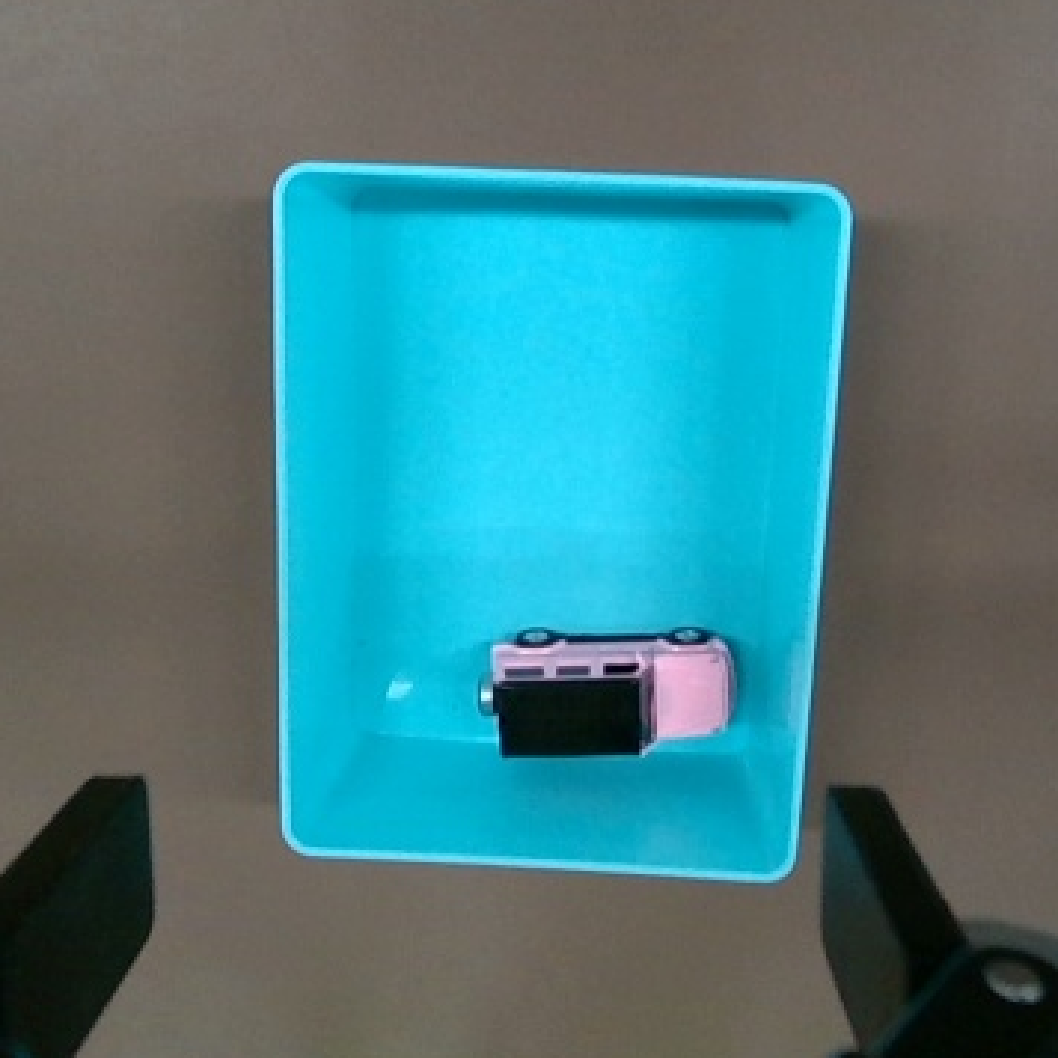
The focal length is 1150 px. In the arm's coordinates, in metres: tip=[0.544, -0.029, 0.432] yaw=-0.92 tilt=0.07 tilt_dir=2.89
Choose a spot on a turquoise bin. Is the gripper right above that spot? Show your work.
Turquoise bin: pixel (554, 384)
Where the gripper would land: (587, 378)
Error right in the picture ≈ -0.017 m
Error up in the picture ≈ -0.003 m
Picture right, in the arm's axes = (cos(yaw), sin(yaw)) = (cos(-0.92), sin(-0.92)) = (0.606, -0.796)
Picture up, in the arm's axes = (-sin(yaw), cos(yaw)) = (0.796, 0.606)
Move = error right × picture right + error up × picture up = -0.017 × (0.606, -0.796) + (-0.003) × (0.796, 0.606) = (-0.013, 0.012) m
New position = tip + move = (0.544, -0.029) + (-0.013, 0.012) = (0.531, -0.017) m
Length of the move = √((-0.013)² + 0.012²) = 0.018 m
Lined up (within 0.02 m)? 0.018 < 0.02, so yes
